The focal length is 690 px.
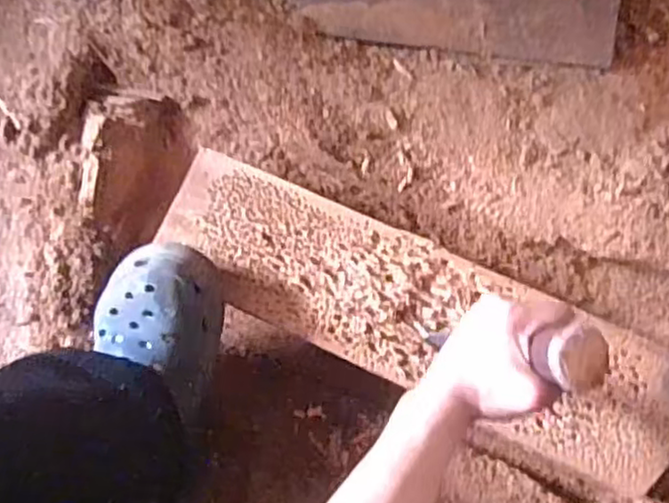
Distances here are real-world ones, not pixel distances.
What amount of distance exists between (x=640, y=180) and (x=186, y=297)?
16.65 inches

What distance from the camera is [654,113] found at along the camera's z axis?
65.7 cm

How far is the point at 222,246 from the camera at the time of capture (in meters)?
0.618

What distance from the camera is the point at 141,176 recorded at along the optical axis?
681 millimetres

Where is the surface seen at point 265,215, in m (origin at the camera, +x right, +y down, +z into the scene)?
(-0.061, -0.031, 0.620)

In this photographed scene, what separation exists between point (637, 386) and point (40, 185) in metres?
0.574

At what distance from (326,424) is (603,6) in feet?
1.606

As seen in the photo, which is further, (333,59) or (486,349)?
(333,59)

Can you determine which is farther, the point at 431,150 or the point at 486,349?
the point at 431,150

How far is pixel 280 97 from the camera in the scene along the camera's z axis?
652 mm

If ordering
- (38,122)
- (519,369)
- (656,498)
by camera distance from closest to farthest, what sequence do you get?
1. (519,369)
2. (656,498)
3. (38,122)

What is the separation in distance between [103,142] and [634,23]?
0.528m

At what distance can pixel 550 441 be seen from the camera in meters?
0.566

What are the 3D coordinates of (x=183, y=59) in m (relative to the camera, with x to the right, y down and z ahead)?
(-0.141, -0.180, 0.663)

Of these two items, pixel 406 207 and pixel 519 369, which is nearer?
pixel 519 369

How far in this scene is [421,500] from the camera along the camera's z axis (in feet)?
1.330

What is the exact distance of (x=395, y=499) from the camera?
1.283ft

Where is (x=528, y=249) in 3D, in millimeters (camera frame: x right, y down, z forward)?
(185, -2, 649)

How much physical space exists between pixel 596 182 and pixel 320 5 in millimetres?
312

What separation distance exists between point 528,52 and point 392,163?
17.0 centimetres

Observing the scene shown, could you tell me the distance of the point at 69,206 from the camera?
2.201 ft

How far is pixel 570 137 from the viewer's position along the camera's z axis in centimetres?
65.0

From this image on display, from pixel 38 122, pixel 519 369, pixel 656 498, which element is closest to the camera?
pixel 519 369
